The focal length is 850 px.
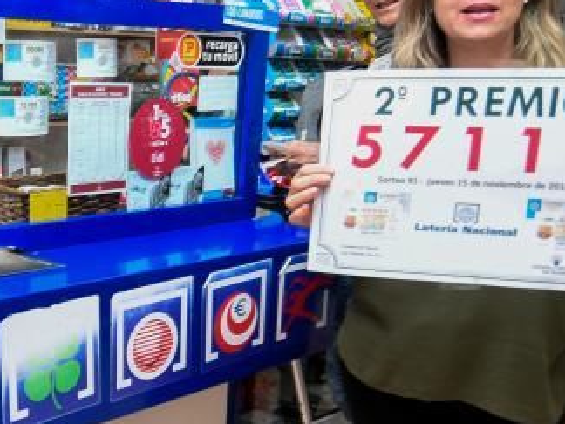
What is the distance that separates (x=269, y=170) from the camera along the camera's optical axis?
315cm

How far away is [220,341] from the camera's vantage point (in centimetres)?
195

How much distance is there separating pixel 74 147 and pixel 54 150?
0.26 meters

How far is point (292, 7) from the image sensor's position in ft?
16.8

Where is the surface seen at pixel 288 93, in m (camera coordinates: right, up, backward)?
(0.02, 0.72, -5.40)

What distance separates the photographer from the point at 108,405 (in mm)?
1691

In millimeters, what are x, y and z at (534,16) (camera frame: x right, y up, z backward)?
(431, 338, -1658)

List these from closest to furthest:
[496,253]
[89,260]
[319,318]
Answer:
1. [496,253]
2. [89,260]
3. [319,318]

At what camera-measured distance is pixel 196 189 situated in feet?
7.85

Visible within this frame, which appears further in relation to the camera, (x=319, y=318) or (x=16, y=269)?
(x=319, y=318)

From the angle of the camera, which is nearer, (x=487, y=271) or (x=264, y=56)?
(x=487, y=271)

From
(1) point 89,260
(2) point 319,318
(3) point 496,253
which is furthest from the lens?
(2) point 319,318

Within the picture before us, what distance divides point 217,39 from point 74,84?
46 centimetres

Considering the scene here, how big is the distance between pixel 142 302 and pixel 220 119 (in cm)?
83

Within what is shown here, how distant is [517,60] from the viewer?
65.3 inches

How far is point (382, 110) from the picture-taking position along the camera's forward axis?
5.23ft

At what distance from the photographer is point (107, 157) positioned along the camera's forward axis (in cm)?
215

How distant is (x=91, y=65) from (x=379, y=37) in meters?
0.96

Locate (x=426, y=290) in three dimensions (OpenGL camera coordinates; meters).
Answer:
(0.26, -0.15, -1.63)

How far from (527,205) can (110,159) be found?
3.45 ft

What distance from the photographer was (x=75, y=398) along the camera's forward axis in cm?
162

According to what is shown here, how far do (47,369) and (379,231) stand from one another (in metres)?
0.67
